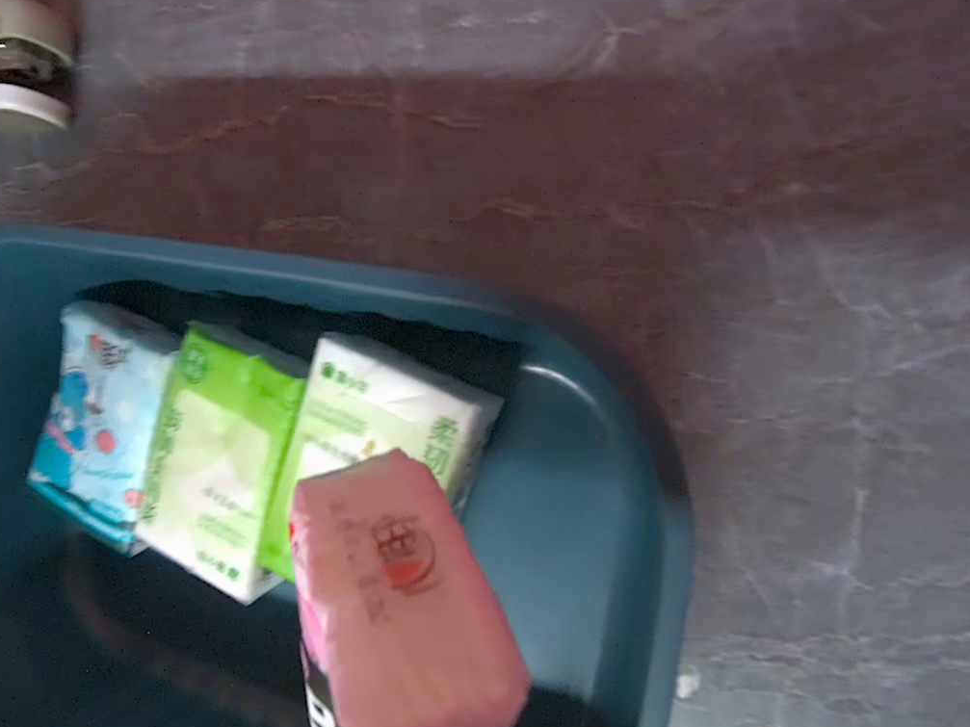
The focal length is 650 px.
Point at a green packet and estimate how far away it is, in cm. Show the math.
Location: (237, 383)
Edges: (202, 579), (243, 337)
Apparent span = sqrt((243 - 202)^2 + (579 - 337)^2) = 245 px
True span: about 7.6 cm
Distance from the camera = focal length * true span / apparent span = 650 * 7.6 / 245 = 20.2 cm
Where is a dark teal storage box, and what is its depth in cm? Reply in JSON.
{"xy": [102, 677], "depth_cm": 25.5}
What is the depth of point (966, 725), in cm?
16.4
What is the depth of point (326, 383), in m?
0.194
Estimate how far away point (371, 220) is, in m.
0.222
